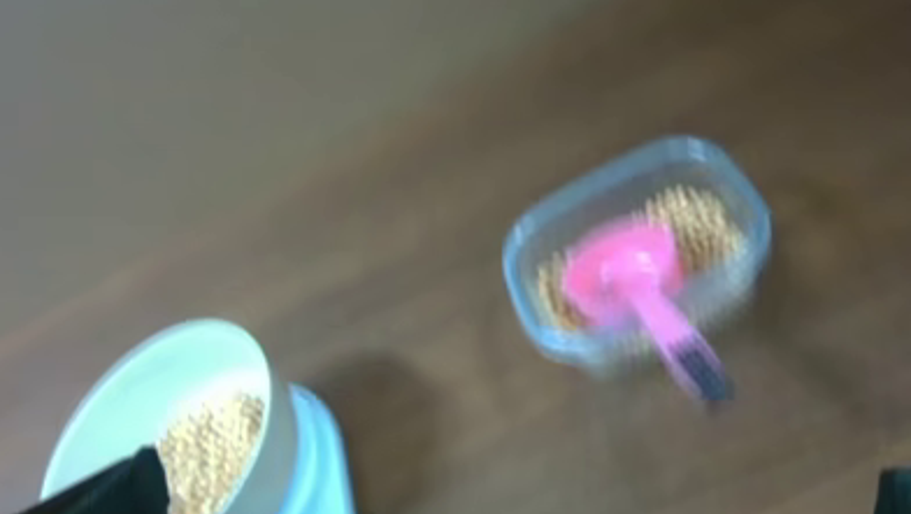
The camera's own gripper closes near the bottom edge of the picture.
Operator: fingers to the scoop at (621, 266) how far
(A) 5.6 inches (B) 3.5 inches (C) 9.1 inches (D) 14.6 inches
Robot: D
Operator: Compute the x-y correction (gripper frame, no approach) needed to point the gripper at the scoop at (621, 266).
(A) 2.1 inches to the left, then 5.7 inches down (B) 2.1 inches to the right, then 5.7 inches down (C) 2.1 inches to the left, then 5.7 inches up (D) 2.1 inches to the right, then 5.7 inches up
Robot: B
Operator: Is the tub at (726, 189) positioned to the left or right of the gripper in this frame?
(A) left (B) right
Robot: B
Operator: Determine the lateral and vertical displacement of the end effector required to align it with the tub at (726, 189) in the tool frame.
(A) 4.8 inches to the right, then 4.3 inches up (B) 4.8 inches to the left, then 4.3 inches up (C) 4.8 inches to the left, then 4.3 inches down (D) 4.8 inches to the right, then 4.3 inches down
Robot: D
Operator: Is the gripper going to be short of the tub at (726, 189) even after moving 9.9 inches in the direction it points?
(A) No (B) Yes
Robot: B
